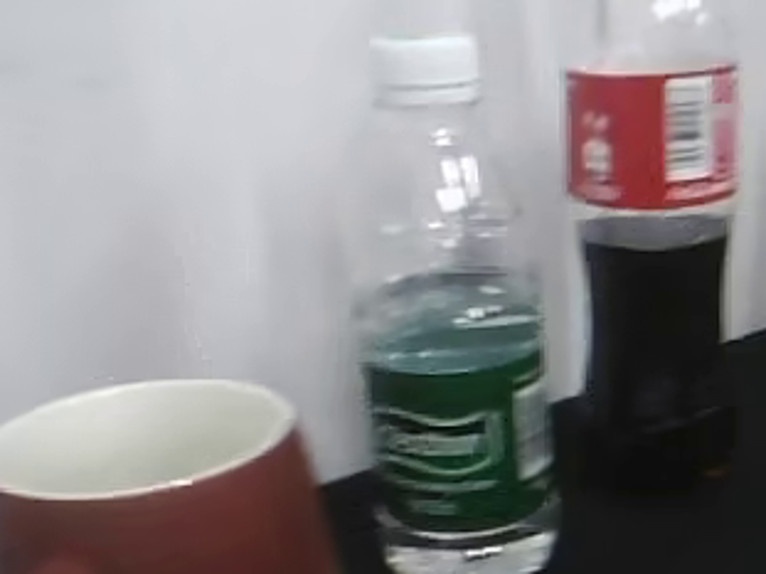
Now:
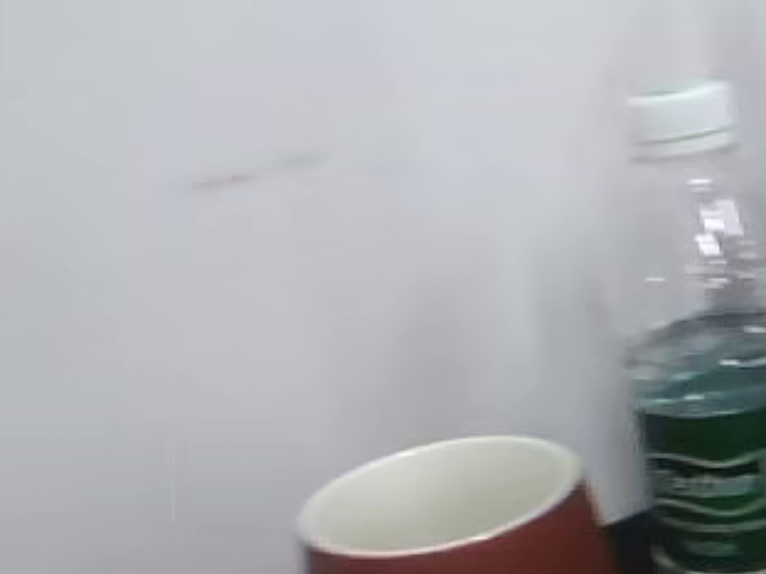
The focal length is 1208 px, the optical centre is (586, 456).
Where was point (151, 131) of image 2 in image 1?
out of view
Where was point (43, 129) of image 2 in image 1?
out of view
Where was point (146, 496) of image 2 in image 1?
out of view
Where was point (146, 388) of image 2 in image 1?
out of view
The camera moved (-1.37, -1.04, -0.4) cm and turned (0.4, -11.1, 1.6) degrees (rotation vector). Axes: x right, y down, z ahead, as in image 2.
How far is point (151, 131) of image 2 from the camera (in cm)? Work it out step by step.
Match in image 1: out of view, so can't triangulate
Depth ≈ 37.6 cm
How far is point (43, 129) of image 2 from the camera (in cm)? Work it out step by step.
Match in image 1: out of view, so can't triangulate
Depth ≈ 36.0 cm
